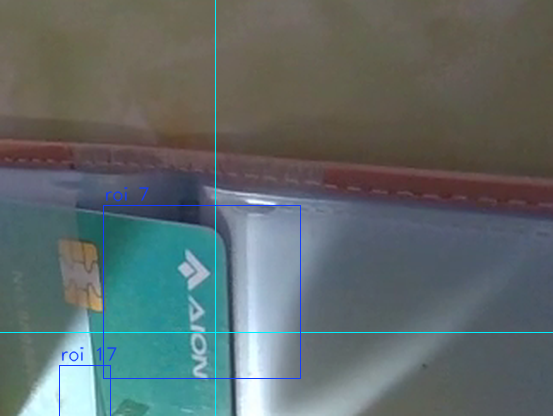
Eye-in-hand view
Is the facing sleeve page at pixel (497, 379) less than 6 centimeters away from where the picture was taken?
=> No.
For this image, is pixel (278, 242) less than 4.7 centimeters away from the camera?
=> No.
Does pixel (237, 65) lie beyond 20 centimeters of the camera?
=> No.
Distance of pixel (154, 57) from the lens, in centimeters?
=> 9.8
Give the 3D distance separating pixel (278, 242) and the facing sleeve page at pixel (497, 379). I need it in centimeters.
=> 3.3
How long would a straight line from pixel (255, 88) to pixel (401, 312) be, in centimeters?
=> 3.6
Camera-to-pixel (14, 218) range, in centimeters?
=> 10.7
